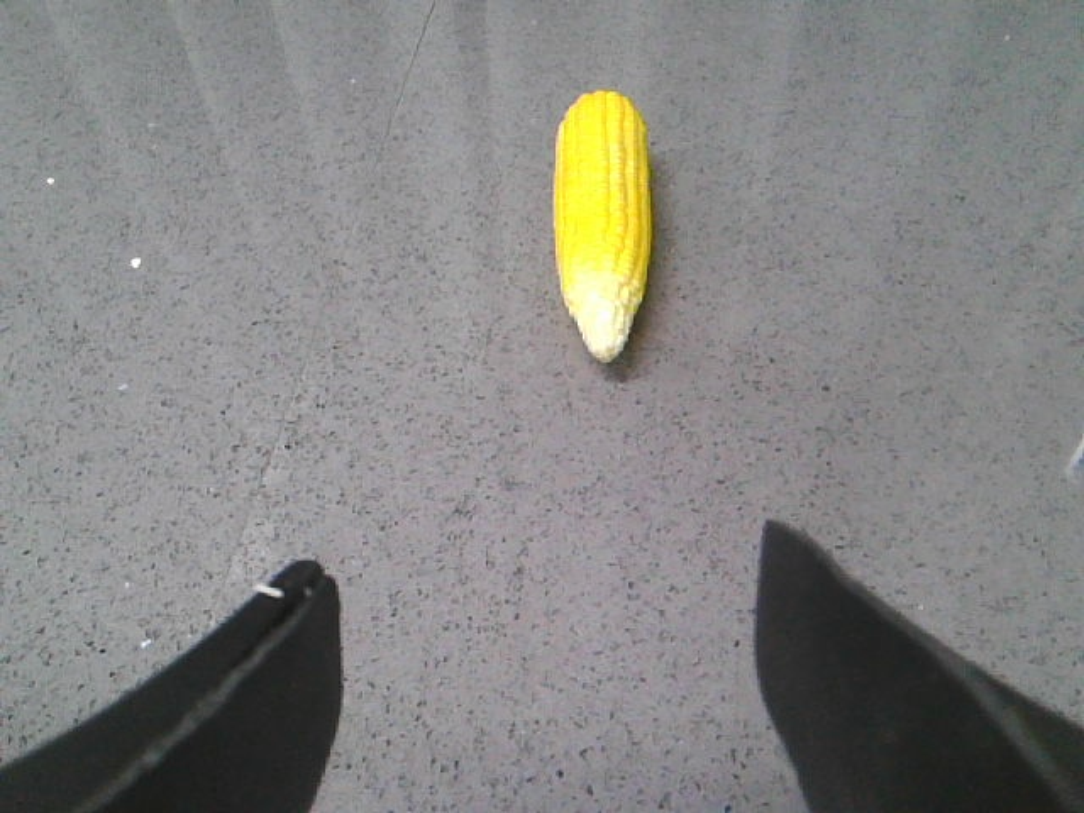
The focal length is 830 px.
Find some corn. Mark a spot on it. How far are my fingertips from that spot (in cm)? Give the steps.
Where the fingertips would meet: at (557, 615), depth ≈ 11.7 cm
Corn: at (600, 176), depth ≈ 40.5 cm
Ahead = object depth - fingertip depth = 40.5 - 11.7 = 28.8 cm
Right of the fingertips ≈ 2.8 cm
Down from the fingertips ≈ -13.4 cm
Straight-line distance = √(ahead² + right² + down²) = √(28.8² + 2.8² + (-13.4)²) = 31.9 cm
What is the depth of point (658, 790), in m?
0.256
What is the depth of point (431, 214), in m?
0.465
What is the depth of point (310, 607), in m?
0.102
